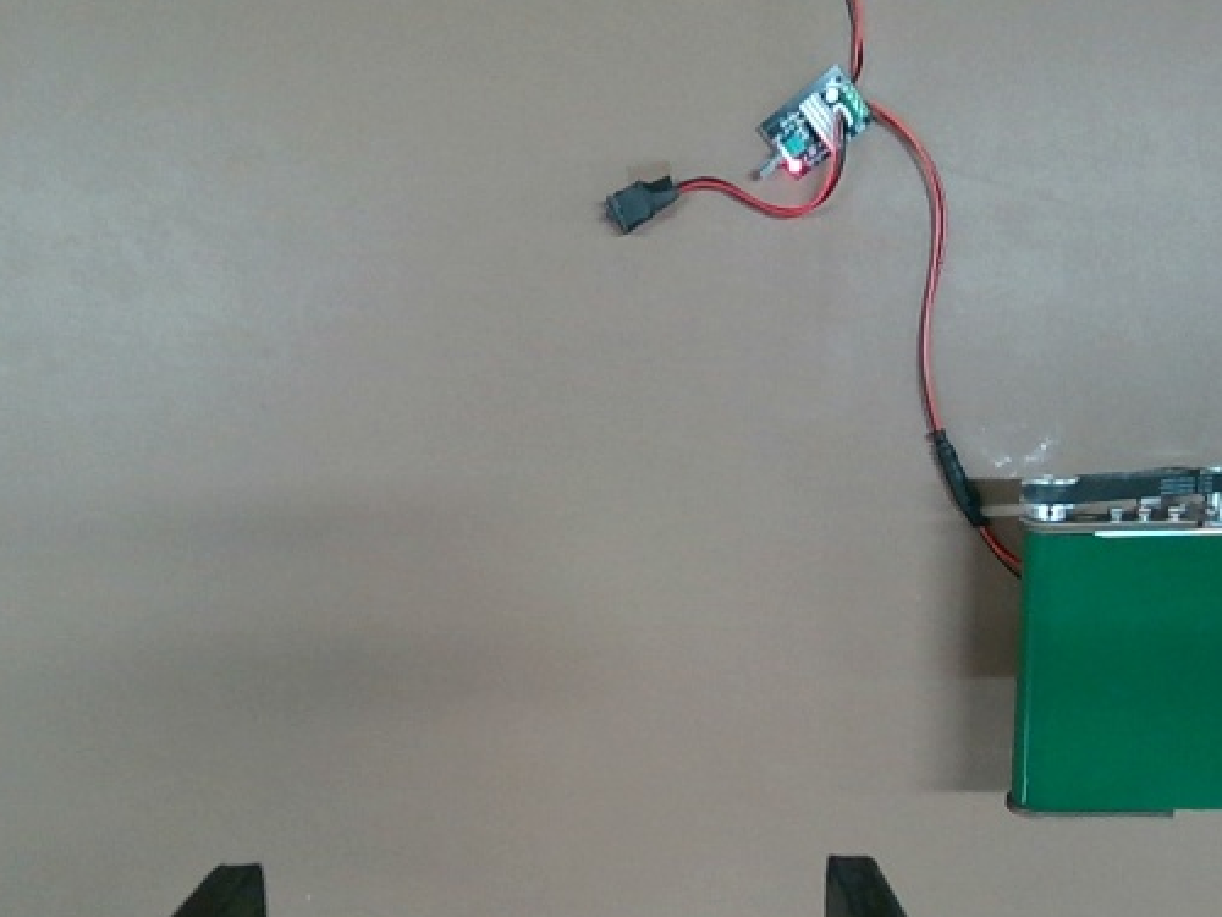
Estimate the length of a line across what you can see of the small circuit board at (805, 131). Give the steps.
Real size ~ 6.2 cm
Opposite edges: (758, 169), (856, 92)
Apparent size = sqrt((856 - 758)**2 + (169 - 92)**2) = 125 px
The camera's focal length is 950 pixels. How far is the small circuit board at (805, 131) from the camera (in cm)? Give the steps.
Distance from the camera = focal length * real size / apparent size = 950 * 6.2 / 125 = 47.1 cm
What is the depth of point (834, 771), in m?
0.573
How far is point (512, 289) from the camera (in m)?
0.530
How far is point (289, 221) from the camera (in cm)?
52.9
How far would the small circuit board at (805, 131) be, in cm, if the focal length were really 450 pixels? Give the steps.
Distance from the camera = focal length * real size / apparent size = 450 * 6.2 / 125 = 22.3 cm
